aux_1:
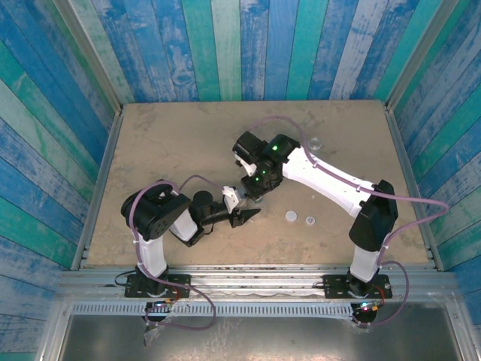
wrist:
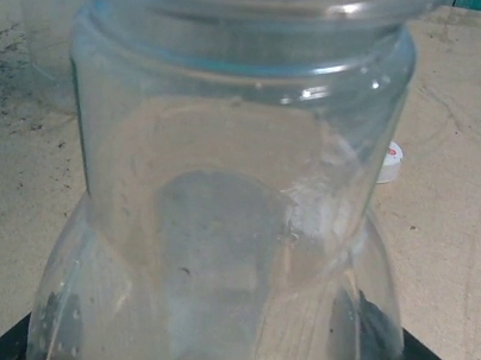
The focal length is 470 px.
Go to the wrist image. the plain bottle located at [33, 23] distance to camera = 26.5 cm.
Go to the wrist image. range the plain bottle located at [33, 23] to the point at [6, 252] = 14.7 cm.
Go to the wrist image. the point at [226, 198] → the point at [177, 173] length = 3.2 cm.
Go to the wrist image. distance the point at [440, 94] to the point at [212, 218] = 22.6 cm.
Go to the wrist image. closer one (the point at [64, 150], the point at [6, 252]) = The point at [6, 252].
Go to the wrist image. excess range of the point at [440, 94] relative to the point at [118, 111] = 7.9 cm.
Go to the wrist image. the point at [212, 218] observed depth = 22.3 cm.
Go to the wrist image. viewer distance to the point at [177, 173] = 24.6 cm.
